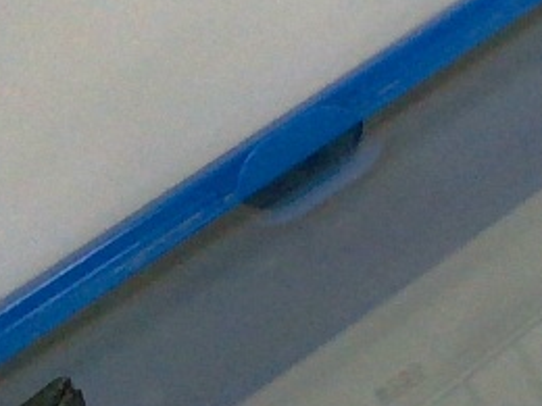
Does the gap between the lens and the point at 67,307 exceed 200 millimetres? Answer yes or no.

yes

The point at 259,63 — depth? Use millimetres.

478 millimetres

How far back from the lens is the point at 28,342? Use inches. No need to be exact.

17 inches

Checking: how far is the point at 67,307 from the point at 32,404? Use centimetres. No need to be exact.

35 centimetres

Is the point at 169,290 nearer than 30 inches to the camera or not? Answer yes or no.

yes

